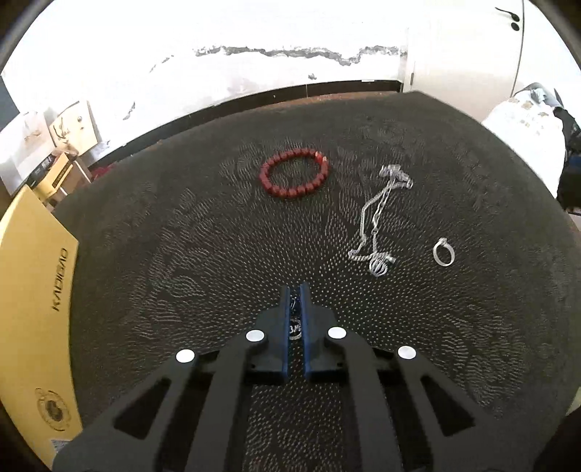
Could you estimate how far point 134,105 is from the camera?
3.134 ft

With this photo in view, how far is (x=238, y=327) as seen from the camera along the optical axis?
0.414ft

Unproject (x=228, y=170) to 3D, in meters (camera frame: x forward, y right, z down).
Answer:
(0.214, -0.064, -0.067)

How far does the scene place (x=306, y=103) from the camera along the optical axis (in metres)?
0.296

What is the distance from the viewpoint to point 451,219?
0.157 meters

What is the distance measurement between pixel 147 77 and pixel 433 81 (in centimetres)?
183.9

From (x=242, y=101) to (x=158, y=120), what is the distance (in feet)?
1.869

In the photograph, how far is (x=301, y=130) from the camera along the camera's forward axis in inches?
9.68

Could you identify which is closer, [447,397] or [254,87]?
[447,397]

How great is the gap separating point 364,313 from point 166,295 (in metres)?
0.137

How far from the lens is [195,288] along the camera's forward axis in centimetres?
14.3

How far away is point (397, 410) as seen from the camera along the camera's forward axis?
1.87 inches

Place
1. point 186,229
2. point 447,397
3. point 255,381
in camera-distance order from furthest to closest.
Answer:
point 186,229 → point 255,381 → point 447,397

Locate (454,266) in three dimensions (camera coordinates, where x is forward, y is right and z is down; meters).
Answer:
(0.133, 0.122, 0.023)

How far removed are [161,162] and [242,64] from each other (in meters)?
1.234

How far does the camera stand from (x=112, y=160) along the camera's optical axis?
3.746ft

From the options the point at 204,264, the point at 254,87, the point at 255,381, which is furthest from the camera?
the point at 254,87

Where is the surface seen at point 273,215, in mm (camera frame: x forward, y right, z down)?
(174, -14, -16)

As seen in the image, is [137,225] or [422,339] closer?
[422,339]

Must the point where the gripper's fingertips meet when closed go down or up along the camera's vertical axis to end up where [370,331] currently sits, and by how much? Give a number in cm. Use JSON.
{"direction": "down", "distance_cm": 2.2}

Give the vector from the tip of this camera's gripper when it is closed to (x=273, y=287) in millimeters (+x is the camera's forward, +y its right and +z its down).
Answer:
(10, -11, -2)

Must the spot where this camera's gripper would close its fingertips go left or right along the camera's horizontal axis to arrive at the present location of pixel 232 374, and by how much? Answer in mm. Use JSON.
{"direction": "left", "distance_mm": 18}

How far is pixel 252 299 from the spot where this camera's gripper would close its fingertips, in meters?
0.026

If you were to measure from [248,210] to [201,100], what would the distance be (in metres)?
1.368

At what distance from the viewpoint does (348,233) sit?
0.158 meters

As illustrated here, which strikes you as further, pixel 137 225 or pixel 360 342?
pixel 137 225

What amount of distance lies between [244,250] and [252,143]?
0.140m
